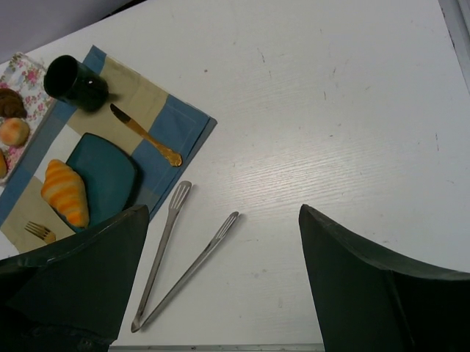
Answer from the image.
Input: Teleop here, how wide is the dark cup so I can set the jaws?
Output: Just about 3.2 inches.
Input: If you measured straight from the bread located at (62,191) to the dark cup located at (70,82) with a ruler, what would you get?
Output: They're about 9.1 inches apart.
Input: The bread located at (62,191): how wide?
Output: Approximately 2.9 inches.
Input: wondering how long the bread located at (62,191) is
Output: Maybe 4.7 inches.
